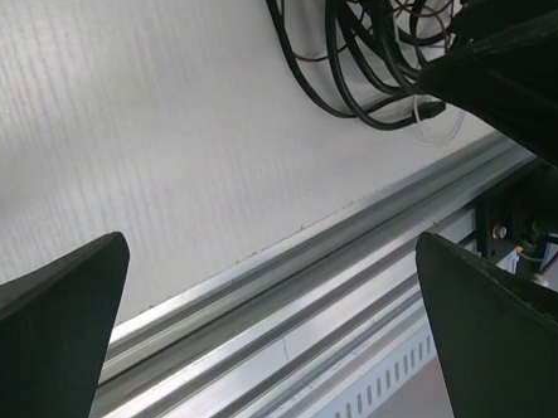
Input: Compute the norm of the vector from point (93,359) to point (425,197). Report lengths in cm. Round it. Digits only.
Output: 30
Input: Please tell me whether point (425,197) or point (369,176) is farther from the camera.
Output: point (425,197)
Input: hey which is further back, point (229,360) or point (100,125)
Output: point (229,360)
